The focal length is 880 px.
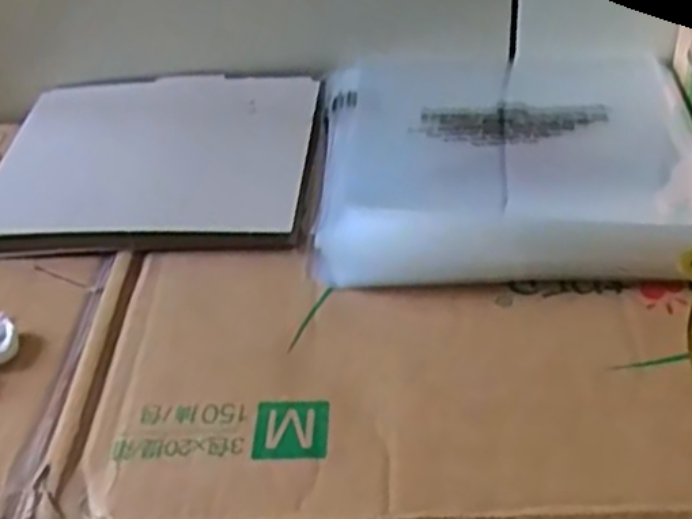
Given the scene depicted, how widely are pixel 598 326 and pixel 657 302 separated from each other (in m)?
0.036

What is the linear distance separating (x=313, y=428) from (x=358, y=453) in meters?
0.026

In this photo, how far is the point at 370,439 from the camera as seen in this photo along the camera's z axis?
39.8cm

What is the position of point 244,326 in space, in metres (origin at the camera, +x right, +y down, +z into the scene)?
(-0.053, 0.035, 0.459)

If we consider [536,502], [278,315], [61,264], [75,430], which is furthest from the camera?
[61,264]

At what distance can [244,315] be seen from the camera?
0.466 metres

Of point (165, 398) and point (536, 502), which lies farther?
point (165, 398)

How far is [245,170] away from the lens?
24.84 inches

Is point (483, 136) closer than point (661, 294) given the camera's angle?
No

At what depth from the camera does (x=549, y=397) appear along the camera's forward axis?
40.7 cm

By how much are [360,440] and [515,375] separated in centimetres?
8.3

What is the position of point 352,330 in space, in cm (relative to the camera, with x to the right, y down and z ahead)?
(0.4, 3.7, 45.5)

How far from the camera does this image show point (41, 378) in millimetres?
448

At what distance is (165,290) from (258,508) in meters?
0.162

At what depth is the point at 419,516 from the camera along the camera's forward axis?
36.4cm

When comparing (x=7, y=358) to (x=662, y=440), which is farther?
(x=7, y=358)

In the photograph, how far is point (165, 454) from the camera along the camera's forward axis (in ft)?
1.316

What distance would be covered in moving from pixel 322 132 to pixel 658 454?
29.7 centimetres

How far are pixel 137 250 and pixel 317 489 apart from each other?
204 millimetres

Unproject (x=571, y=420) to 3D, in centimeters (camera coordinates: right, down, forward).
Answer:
(10.2, 7.3, 39.4)

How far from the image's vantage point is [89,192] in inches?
23.14

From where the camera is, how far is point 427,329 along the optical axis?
1.476 ft

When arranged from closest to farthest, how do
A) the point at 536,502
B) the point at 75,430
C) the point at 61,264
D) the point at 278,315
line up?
the point at 536,502, the point at 75,430, the point at 278,315, the point at 61,264
